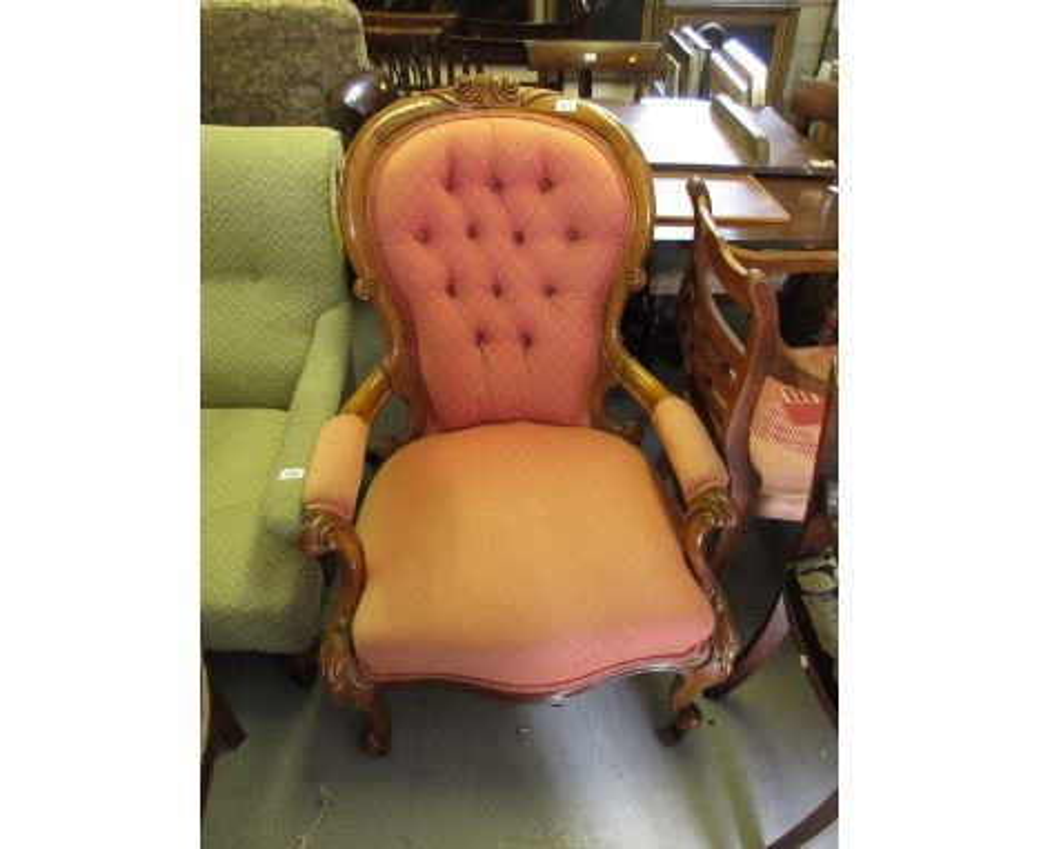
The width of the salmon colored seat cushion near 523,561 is 0.49 metres.
